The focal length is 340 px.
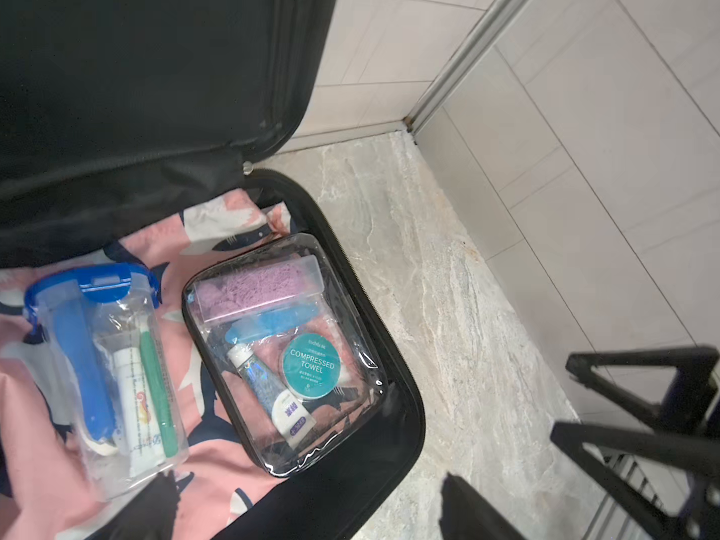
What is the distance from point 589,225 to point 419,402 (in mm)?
463

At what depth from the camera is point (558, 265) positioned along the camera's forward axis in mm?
699

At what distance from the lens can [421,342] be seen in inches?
21.11

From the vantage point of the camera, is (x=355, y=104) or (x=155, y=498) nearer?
(x=155, y=498)

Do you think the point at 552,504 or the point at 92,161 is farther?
the point at 552,504

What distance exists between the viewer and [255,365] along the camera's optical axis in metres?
0.298

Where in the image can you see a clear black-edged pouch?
(289,354)

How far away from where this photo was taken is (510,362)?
0.632 metres

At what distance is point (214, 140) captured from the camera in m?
0.336

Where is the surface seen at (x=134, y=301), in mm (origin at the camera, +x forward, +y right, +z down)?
(248, -184, 24)

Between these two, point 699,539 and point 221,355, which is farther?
point 221,355

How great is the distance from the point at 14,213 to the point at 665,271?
0.806 metres

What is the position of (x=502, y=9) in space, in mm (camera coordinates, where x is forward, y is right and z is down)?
(605, 215, -379)

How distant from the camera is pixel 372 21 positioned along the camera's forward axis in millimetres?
485

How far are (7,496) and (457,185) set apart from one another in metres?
0.796

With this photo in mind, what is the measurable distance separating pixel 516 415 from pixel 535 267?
0.279 meters

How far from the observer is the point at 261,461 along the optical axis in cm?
27.0

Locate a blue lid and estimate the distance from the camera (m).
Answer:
(109, 283), 0.224 m

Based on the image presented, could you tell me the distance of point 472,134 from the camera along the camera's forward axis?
2.403ft
